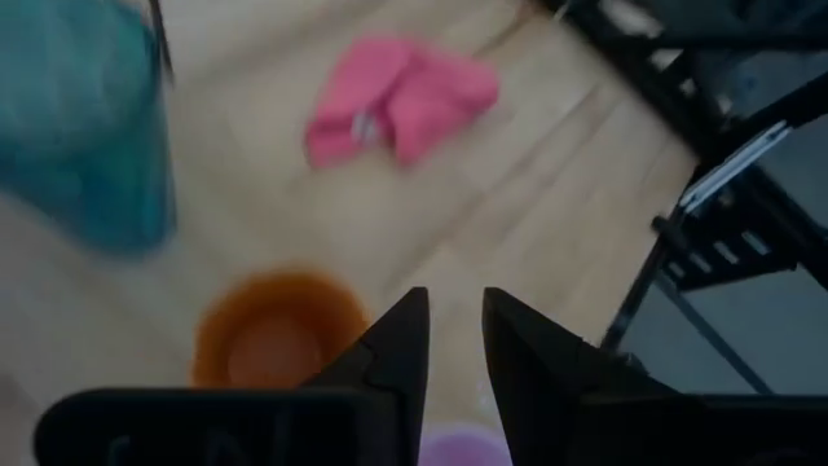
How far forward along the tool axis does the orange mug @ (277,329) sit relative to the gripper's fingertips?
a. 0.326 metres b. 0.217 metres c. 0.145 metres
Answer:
c
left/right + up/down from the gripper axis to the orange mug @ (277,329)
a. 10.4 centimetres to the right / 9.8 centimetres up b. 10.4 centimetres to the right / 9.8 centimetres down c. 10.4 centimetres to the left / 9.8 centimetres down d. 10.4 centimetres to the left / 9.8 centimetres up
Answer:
c
